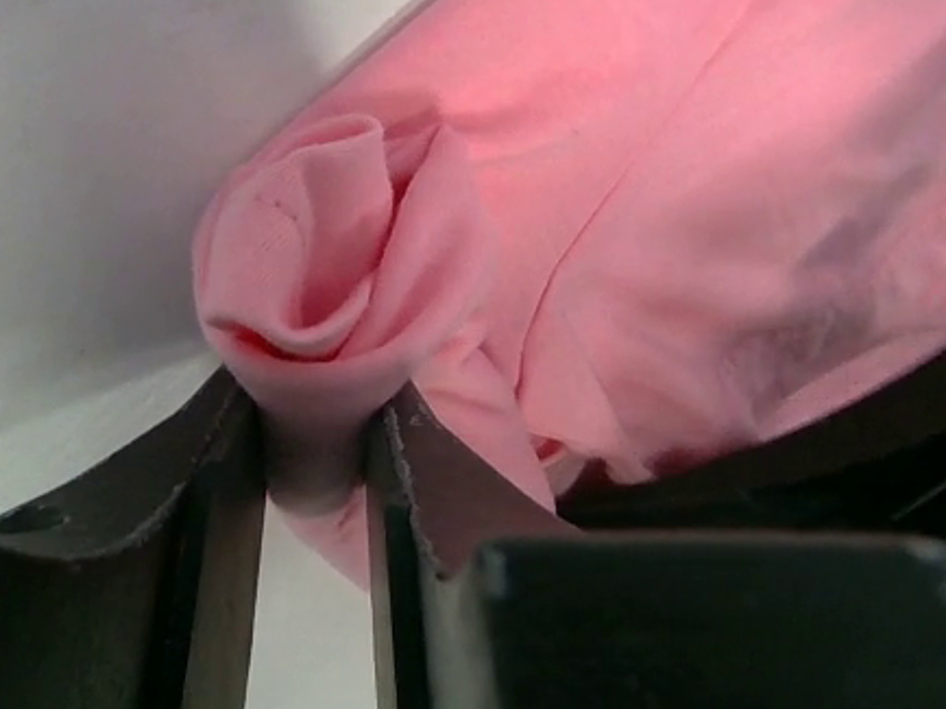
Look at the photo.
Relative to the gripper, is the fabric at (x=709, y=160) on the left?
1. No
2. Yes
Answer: 1
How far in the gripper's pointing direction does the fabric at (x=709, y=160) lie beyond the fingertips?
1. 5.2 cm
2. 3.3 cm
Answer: 1
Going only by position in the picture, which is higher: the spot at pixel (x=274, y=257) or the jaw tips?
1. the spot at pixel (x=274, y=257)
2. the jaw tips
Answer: 1
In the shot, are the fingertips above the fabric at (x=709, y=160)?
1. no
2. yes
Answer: 1
